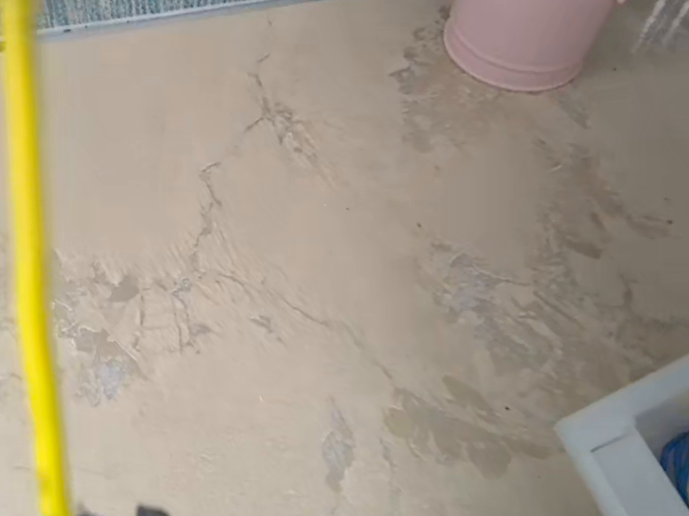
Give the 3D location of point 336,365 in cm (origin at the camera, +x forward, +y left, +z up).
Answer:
(38.0, 0.8, -5.4)

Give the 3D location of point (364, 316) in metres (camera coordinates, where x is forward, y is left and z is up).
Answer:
(0.398, -0.007, -0.030)

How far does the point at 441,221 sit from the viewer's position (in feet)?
1.448

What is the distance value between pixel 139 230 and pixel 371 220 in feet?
0.468

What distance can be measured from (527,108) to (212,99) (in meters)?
0.211

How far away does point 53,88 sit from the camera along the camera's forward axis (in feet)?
1.461

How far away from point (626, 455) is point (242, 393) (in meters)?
0.165

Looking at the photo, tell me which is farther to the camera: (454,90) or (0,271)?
(454,90)

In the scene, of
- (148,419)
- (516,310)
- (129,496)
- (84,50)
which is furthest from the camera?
(84,50)

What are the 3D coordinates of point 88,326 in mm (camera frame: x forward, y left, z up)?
(361, 144, -39)

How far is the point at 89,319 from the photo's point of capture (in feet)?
1.190

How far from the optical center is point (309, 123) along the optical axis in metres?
0.467

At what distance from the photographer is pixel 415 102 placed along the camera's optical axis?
1.611 feet

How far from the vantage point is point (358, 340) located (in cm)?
39.0

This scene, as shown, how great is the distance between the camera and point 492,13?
0.473 m

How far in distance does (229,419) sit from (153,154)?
17.6cm

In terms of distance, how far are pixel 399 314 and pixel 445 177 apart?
0.102 m

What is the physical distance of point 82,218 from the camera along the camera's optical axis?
1.297ft

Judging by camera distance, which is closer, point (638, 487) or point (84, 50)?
point (638, 487)

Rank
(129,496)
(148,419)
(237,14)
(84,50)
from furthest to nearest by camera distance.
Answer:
(237,14), (84,50), (148,419), (129,496)

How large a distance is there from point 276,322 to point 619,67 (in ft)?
1.023

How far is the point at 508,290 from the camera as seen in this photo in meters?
0.424

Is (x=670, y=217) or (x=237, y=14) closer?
(x=670, y=217)
